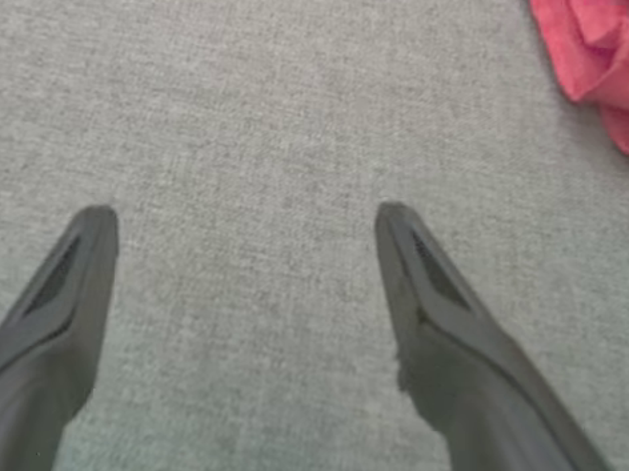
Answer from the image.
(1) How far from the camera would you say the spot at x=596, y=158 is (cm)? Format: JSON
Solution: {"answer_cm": 17.5}
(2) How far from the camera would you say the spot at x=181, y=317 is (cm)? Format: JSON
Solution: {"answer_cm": 12.6}
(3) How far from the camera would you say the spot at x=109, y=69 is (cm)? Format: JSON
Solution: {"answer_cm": 15.5}
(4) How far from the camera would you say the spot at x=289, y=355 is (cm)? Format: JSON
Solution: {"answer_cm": 12.7}
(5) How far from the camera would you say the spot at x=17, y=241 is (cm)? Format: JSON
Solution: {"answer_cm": 12.6}
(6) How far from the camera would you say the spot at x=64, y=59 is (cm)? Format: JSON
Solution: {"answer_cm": 15.4}
